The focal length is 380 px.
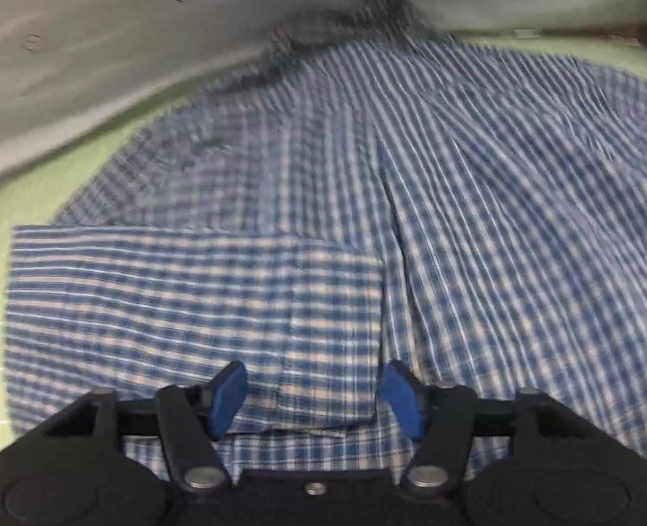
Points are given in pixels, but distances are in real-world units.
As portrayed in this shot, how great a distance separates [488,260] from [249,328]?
0.451ft

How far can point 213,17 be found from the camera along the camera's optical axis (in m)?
0.32

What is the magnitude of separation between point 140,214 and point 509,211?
0.28m

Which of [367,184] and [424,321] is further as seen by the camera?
[367,184]

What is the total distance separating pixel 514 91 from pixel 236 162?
0.24 m

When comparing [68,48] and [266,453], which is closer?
[266,453]

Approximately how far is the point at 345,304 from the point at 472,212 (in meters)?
0.10

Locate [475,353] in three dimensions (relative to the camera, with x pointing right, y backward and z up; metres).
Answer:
(0.074, -0.171, -0.044)

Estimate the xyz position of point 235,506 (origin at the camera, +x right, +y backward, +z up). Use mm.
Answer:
(-13, -48, -37)

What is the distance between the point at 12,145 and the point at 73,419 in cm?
51.5

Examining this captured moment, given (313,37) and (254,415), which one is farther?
(313,37)

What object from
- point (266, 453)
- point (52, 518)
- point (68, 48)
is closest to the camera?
point (52, 518)

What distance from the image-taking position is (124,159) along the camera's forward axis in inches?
12.77

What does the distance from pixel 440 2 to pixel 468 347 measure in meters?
0.38

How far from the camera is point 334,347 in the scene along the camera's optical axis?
18.2cm

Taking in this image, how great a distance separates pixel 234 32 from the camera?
13.62 inches

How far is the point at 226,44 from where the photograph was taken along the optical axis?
0.36 meters

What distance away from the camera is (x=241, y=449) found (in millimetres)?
169

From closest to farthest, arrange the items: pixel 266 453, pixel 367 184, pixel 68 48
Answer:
pixel 266 453
pixel 367 184
pixel 68 48

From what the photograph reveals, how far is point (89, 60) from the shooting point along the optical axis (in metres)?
0.32

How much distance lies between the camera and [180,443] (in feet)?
0.21

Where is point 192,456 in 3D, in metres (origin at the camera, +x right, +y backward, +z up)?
(-0.024, -0.061, -0.036)

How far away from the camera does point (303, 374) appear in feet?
0.58
